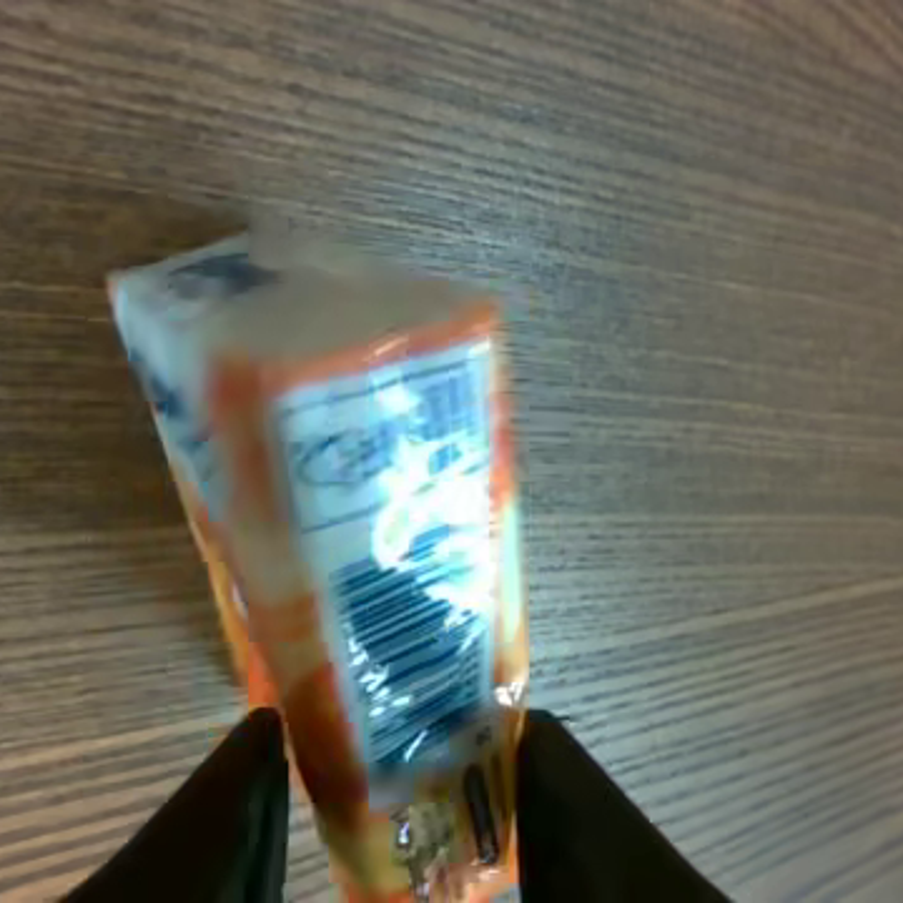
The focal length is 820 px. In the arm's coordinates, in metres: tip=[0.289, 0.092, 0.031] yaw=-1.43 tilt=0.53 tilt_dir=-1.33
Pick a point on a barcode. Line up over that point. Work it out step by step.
Barcode: pixel (405, 630)
Spot straight below the gripper: (399, 748)
Error right in the image ≈ -0.010 m
Error up in the image ≈ 0.031 m
Image right, in the arm's axes = (cos(yaw), sin(yaw)) = (cos(-1.43), sin(-1.43)) = (0.140, -0.990)
Image up, in the arm's axes = (-sin(yaw), cos(yaw)) = (0.990, 0.140)
Move = error right · image right + error up · image up = -0.010 · (0.140, -0.990) + 0.031 · (0.990, 0.140) = (0.029, 0.014) m
Goal = tip + move = (0.289, 0.092) + (0.029, 0.014) = (0.318, 0.106) m
Distance to move = √(0.029² + 0.014²) = 0.032 m
Lined up before the move (within 0.02 m)? 0.032 ≥ 0.02, so no
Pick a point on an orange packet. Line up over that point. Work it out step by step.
Orange packet: pixel (362, 530)
Spot straight below the gripper: (399, 748)
Error right in the image ≈ -0.013 m
Error up in the image ≈ 0.040 m
Image right, in the arm's axes = (cos(yaw), sin(yaw)) = (cos(-1.43), sin(-1.43)) = (0.140, -0.990)
Image up, in the arm's axes = (-sin(yaw), cos(yaw)) = (0.990, 0.140)
Move = error right · image right + error up · image up = -0.013 · (0.140, -0.990) + 0.040 · (0.990, 0.140) = (0.038, 0.018) m
Goal = tip + move = (0.289, 0.092) + (0.038, 0.018) = (0.327, 0.110) m
Distance to move = √(0.038² + 0.018²) = 0.042 m
Lined up before the move (within 0.02 m)? 0.042 ≥ 0.02, so no
